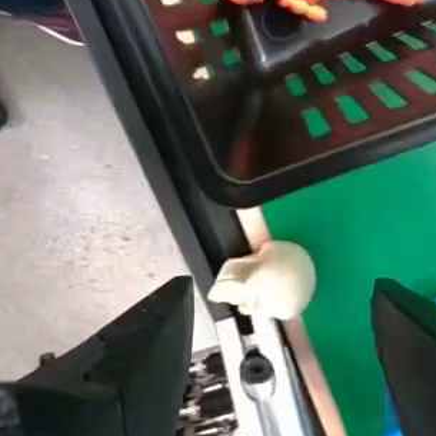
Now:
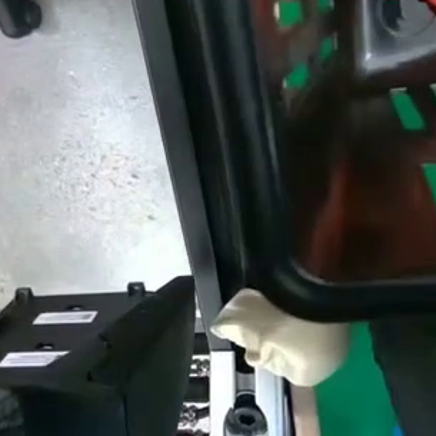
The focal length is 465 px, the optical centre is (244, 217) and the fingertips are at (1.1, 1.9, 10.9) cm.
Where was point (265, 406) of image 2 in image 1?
[268, 354]
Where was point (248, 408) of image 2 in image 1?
[254, 358]
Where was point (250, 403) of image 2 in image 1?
[256, 354]
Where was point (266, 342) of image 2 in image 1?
[249, 288]
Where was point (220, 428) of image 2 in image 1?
[238, 380]
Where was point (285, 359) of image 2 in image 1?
[269, 305]
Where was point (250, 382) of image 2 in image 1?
[254, 340]
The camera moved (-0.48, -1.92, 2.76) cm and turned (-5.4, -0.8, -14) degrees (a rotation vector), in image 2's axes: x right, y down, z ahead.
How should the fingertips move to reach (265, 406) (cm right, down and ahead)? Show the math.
Same point in image 1: (268, 354)
Lens distortion: small
Without the rotation = (268, 354) rotated by (5.4, 0.8, 14) degrees = (246, 310)
Parallax in y = 310 - 406 = -96 px
Pixels from centre = 310 - 217 = 93 px
Depth = (focal length * move down - pixels from centre * move ahead) / parallax = (465 * (-1.92) - 93 * 2.76) / (-96) = (-892.8 - 256.68) / (-96) = -1149.48 / (-96) = 12.0 cm
Right of the camera = (x - centre x) * depth / focal length = (265 - 244) * 12.0 / 465 = 0.5 cm
Down from the camera = (y - centre y) * depth / focal length = (406 - 217) * 12.0 / 465 = 4.9 cm
Offset = (right, down, depth) - fingertips = (0.5, 4.9, 12.0) - (1.1, 1.9, 10.9) = (-0.6, 3.0, 1.1) cm
Between the fingers? no
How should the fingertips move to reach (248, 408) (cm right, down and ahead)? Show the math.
Same point in image 1: (254, 358)
Lens distortion: small
Without the rotation = (254, 358) rotated by (5.4, 0.8, 14) degrees = (232, 311)
Parallax in y = 311 - 408 = -97 px
Pixels from centre = 311 - 217 = 94 px
Depth = (focal length * move down - pixels from centre * move ahead) / parallax = (465 * (-1.92) - 94 * 2.76) / (-97) = (-892.8 - 259.44) / (-97) = -1152.24 / (-97) = 11.9 cm
Right of the camera = (x - centre x) * depth / focal length = (248 - 244) * 11.9 / 465 = 0.1 cm
Down from the camera = (y - centre y) * depth / focal length = (408 - 217) * 11.9 / 465 = 4.9 cm
Offset = (right, down, depth) - fingertips = (0.1, 4.9, 11.9) - (1.1, 1.9, 10.9) = (-1.0, 3.0, 1.0) cm
Between the fingers? no
